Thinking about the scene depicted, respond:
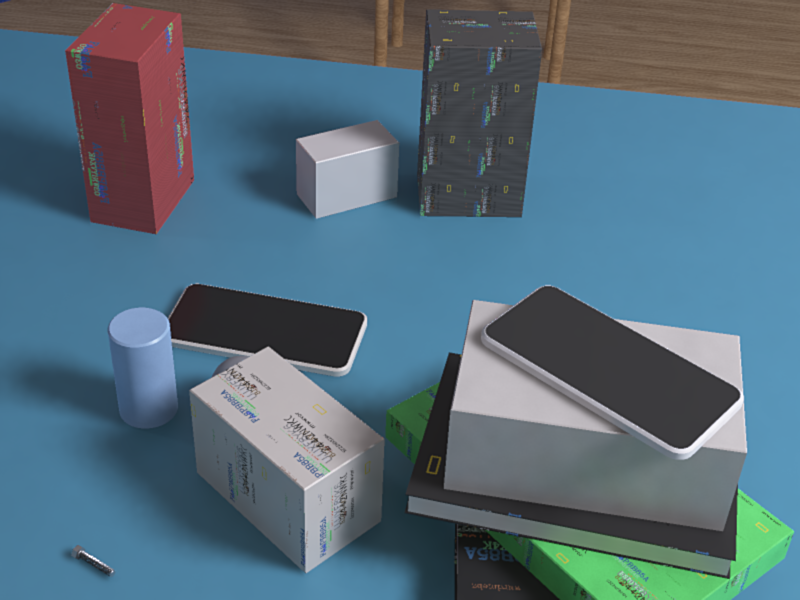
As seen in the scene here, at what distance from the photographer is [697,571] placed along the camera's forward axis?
0.736 metres

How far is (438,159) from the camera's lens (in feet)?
3.504

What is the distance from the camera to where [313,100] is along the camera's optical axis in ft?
4.123

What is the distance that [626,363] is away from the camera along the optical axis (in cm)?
73.7

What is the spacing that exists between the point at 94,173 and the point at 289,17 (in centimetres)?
223.2

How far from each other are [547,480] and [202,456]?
244mm

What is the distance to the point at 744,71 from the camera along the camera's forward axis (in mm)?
3054

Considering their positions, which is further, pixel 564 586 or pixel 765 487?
pixel 765 487

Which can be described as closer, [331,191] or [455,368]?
[455,368]

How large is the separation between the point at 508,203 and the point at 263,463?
42.0cm

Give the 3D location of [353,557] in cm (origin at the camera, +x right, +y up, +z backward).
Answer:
(-3.0, -16.8, -80.6)

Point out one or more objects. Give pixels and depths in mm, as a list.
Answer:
- box [132, 116]: 998 mm

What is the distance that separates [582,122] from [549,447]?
1.949 ft

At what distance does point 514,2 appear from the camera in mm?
3304

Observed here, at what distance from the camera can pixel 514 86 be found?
102.5 cm

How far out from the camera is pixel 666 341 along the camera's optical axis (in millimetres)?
767

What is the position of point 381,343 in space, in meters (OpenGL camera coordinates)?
(-0.015, -0.034, -0.971)

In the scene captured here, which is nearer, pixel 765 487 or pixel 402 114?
pixel 765 487
